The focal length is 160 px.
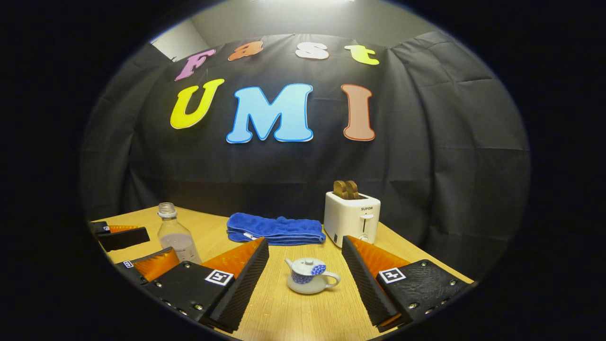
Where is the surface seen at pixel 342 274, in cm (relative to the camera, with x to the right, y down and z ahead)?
(8.7, 24.9, 25.7)

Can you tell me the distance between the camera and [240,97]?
53.7 centimetres

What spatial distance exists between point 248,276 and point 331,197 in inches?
16.09

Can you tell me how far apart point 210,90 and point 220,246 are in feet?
2.410

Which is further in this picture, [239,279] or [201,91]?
[201,91]

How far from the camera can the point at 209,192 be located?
21.50 inches

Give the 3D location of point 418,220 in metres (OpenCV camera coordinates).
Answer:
(0.489, 0.221, 0.476)

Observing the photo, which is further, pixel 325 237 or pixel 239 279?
pixel 325 237

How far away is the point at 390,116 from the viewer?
0.590 m

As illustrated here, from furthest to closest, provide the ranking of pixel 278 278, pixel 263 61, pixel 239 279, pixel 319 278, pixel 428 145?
pixel 263 61, pixel 428 145, pixel 278 278, pixel 319 278, pixel 239 279

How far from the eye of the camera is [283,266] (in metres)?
0.289

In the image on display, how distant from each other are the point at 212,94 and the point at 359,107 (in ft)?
2.230

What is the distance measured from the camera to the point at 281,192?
1.848ft

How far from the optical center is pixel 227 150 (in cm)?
53.9

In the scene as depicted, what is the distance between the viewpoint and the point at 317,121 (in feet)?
1.841

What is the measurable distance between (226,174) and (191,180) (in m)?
0.184

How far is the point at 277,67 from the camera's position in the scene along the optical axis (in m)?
0.560

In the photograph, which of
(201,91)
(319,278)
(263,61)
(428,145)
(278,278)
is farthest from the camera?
(263,61)

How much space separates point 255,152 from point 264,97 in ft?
0.882

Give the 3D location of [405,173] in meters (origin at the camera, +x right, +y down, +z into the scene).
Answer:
(0.439, -0.006, 0.547)

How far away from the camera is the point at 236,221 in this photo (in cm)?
46.7

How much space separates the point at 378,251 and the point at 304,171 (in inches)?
18.71

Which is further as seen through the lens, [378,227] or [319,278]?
[378,227]
